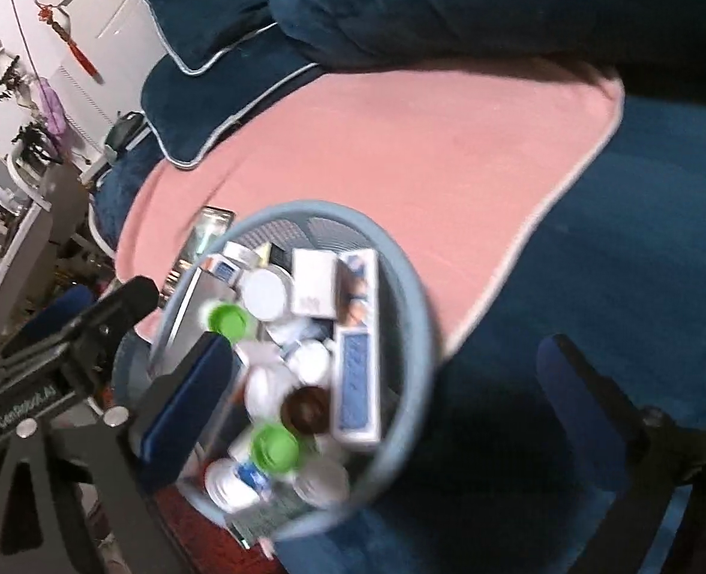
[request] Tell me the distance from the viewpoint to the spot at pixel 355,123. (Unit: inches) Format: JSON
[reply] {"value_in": 17.4}
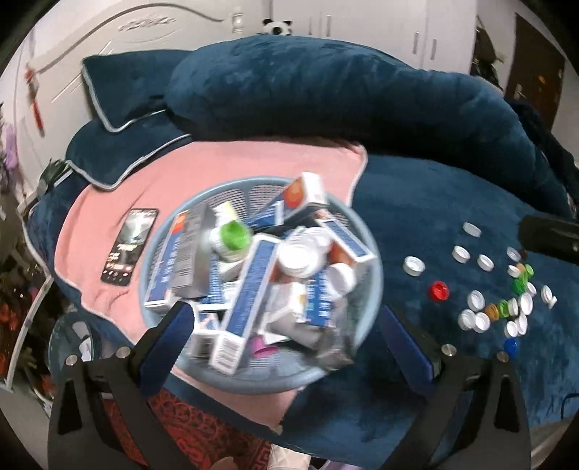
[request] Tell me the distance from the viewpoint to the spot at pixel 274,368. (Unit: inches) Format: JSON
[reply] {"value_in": 7.6}
